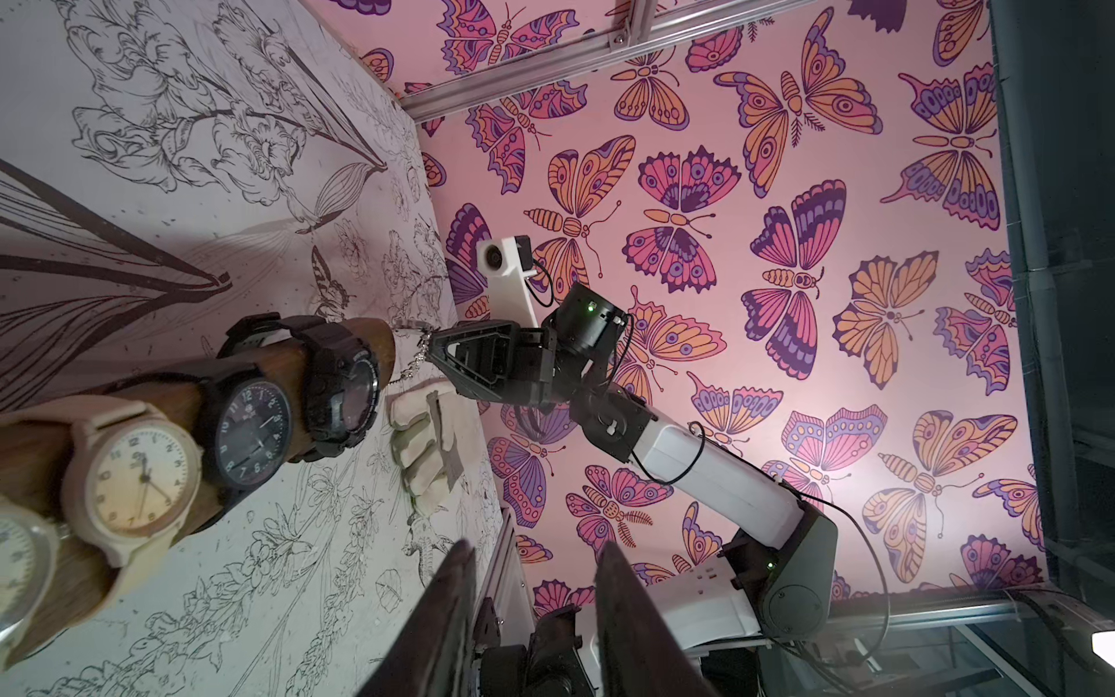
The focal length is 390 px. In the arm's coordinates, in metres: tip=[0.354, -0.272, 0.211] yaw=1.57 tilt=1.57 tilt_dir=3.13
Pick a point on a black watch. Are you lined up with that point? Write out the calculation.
Black watch: pixel (342, 366)
Going straight down, the gripper lands: left of the image
Offset right in the image ≈ -0.015 m, after correcting for the viewing angle (in raw pixels, the point is right of the landing spot)
Offset up in the image ≈ 0.107 m
Image right, in the arm's axes = (cos(yaw), sin(yaw)) = (cos(1.57), sin(1.57)) = (0.001, 1.000)
Image up, in the arm's axes = (-sin(yaw), cos(yaw)) = (-1.000, 0.001)
Move = offset right × image right + offset up × image up = -0.015 × (0.001, 1.000) + 0.107 × (-1.000, 0.001) = (-0.107, -0.015) m
New position = tip + move = (0.354, -0.272) + (-0.107, -0.015) = (0.247, -0.287) m
Length of the move = √((-0.107)² + (-0.015)²) = 0.108 m
Lined up (within 0.02 m)? 0.108 ≥ 0.02, so no
